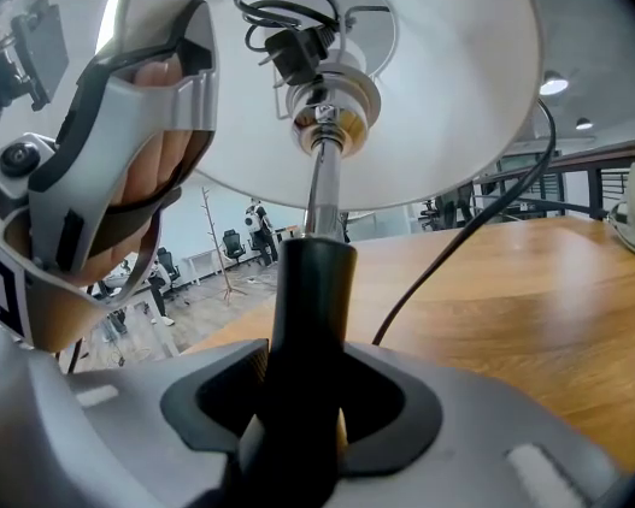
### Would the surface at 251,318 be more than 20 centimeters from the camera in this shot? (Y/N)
Y.

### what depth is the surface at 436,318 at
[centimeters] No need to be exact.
21 centimeters.

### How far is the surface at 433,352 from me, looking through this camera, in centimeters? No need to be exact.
16 centimeters.

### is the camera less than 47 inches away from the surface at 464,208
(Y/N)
N.

